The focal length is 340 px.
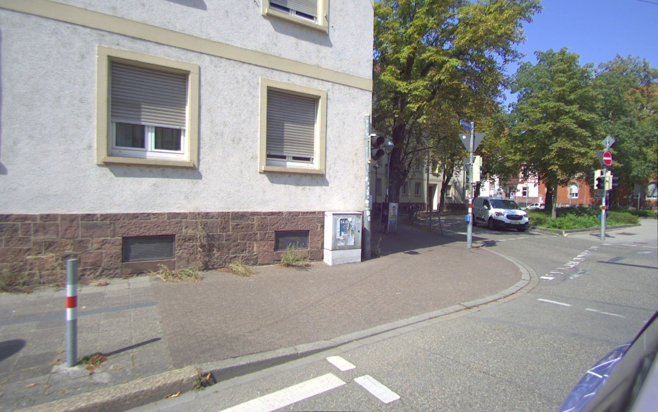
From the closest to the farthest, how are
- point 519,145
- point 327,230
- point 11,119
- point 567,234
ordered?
point 11,119, point 327,230, point 567,234, point 519,145

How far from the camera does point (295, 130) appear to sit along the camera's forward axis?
732cm

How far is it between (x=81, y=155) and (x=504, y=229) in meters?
18.3

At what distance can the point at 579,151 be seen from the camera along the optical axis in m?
20.5

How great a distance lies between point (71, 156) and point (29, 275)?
5.72ft

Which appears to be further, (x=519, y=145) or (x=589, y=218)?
(x=519, y=145)

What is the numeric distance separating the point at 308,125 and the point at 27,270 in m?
5.35

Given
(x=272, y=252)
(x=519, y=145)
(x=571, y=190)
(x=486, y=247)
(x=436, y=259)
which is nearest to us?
(x=272, y=252)

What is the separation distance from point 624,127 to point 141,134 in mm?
37692

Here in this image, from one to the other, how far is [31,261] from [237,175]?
328cm

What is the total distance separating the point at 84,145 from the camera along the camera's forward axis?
5305 millimetres

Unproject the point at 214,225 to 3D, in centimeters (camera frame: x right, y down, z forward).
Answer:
(-204, 41, 630)

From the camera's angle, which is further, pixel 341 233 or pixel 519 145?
pixel 519 145

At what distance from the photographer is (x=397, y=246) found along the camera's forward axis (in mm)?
9971

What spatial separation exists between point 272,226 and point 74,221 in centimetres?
325

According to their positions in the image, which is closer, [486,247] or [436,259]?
[436,259]

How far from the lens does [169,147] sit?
6.34 m

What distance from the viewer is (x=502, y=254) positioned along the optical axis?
10144mm

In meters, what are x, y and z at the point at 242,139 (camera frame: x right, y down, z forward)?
(-1.59, -1.17, 6.58)

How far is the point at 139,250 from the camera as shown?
5730 mm

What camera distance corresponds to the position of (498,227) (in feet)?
62.8

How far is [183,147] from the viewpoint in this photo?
6.23 m

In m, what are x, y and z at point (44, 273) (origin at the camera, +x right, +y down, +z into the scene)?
(-4.11, 1.00, 4.98)
